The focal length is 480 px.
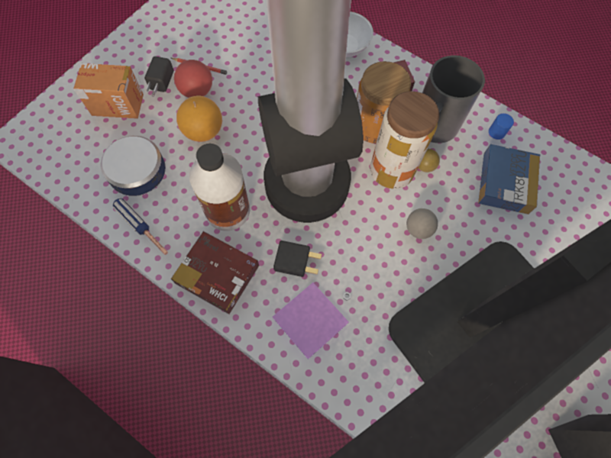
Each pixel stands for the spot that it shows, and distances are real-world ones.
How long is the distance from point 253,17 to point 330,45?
0.468 meters

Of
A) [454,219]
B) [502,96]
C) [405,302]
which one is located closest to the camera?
[405,302]

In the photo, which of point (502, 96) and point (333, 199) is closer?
point (333, 199)

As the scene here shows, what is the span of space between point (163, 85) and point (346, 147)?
361 millimetres

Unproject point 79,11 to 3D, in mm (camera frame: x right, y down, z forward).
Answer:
(-858, -823, 1815)

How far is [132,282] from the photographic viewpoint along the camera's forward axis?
1.426m

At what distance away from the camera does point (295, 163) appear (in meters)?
0.544

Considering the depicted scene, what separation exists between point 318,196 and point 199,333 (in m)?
0.854

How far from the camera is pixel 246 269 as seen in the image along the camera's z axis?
0.630 meters

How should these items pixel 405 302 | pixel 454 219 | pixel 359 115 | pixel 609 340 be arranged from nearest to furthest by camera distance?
pixel 609 340 → pixel 359 115 → pixel 405 302 → pixel 454 219

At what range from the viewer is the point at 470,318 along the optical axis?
1.914 feet

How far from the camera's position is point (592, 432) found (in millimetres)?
498

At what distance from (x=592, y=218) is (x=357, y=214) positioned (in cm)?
34.1

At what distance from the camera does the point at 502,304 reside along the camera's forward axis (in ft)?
1.634

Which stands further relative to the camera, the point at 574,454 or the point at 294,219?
the point at 294,219

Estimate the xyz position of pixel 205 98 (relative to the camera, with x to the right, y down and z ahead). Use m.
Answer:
(-0.146, -0.189, 0.694)

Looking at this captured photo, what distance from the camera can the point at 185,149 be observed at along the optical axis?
0.726 m

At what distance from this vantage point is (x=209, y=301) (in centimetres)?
61.6

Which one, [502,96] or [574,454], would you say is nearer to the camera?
[574,454]

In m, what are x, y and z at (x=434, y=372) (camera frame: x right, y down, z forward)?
(0.161, 0.180, 0.601)

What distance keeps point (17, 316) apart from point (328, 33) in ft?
4.470

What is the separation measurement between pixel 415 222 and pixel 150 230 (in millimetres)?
370

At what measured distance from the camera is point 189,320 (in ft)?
4.552
